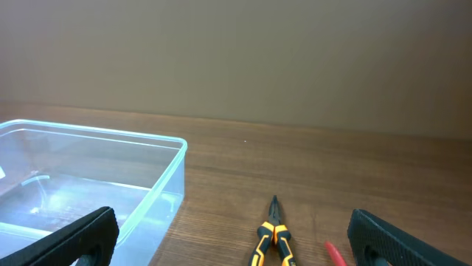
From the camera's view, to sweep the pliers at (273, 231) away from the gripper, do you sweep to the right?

yes

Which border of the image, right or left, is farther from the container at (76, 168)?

right

